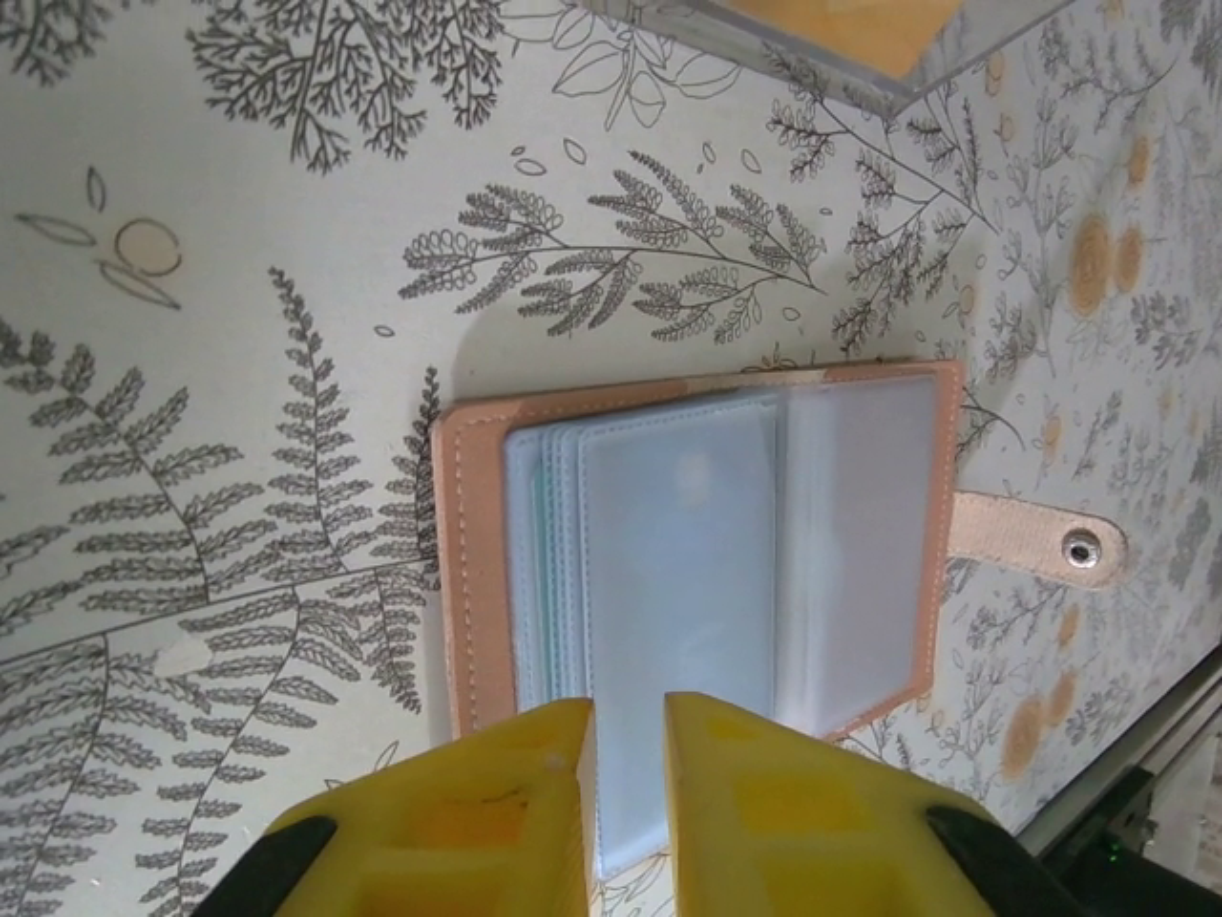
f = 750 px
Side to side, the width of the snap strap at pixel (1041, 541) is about 2.0 centimetres.
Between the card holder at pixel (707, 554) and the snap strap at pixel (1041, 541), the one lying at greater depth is the snap strap.
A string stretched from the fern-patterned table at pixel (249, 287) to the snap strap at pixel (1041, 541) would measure 21.5 centimetres.
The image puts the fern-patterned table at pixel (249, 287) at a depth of 10.6 centimetres.
